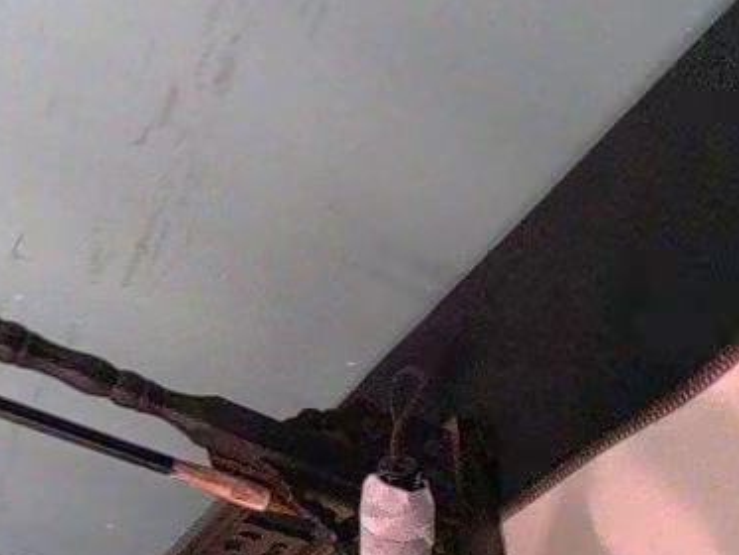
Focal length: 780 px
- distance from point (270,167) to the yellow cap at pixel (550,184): not found
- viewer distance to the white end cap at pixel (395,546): 0.145 m
